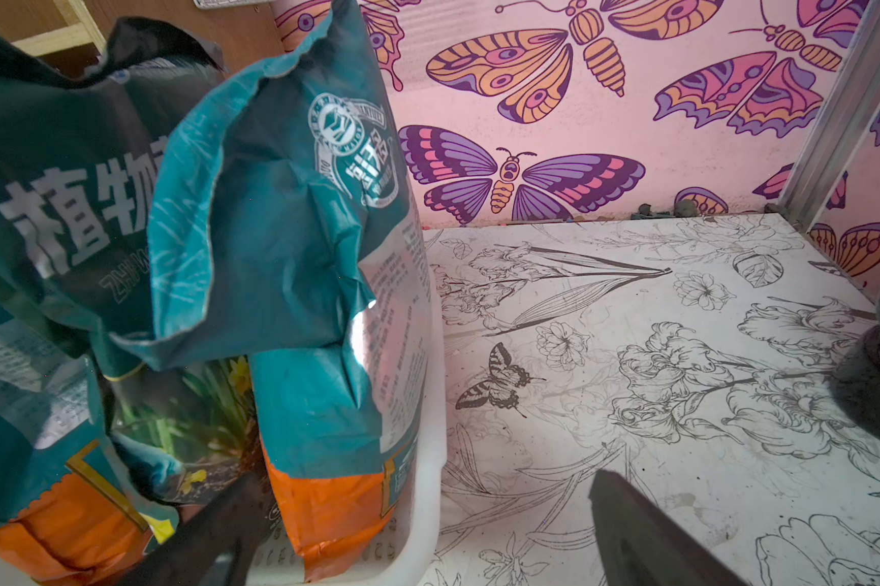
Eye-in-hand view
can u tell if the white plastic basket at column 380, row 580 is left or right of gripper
It's left for the white plastic basket at column 380, row 580.
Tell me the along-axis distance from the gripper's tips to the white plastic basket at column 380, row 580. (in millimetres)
24 mm or so.
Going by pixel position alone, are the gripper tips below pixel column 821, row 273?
Yes.
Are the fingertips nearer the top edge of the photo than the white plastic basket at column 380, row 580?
Yes.
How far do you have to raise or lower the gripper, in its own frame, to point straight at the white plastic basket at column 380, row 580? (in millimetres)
Move the gripper 91 mm down.
